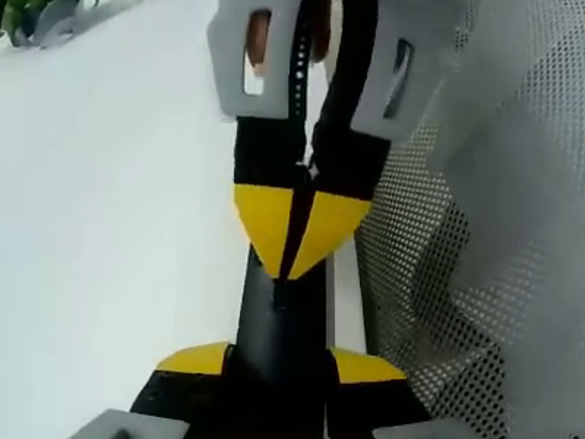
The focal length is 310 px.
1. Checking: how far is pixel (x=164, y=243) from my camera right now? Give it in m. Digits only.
0.16
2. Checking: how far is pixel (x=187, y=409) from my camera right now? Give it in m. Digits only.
0.06
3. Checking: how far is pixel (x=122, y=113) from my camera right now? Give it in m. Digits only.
0.24
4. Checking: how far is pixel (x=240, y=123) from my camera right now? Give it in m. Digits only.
0.10
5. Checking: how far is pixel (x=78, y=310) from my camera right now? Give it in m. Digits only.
0.13
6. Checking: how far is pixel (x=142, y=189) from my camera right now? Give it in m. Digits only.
0.19
